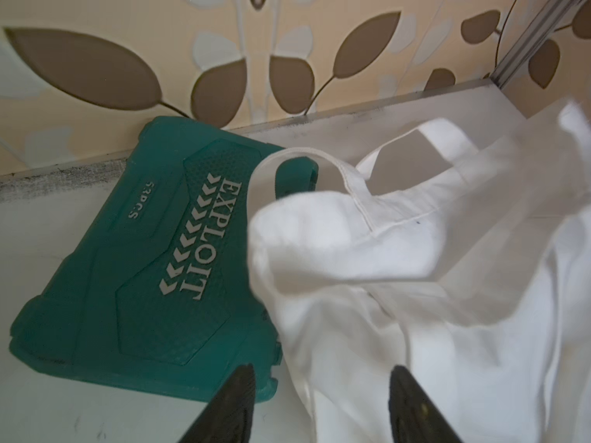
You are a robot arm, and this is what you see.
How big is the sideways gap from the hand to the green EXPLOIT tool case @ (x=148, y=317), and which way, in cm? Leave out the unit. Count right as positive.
-13.4
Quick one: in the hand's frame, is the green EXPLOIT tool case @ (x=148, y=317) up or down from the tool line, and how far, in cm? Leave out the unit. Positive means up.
-5.8
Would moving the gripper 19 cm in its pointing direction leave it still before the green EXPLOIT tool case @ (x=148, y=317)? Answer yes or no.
no
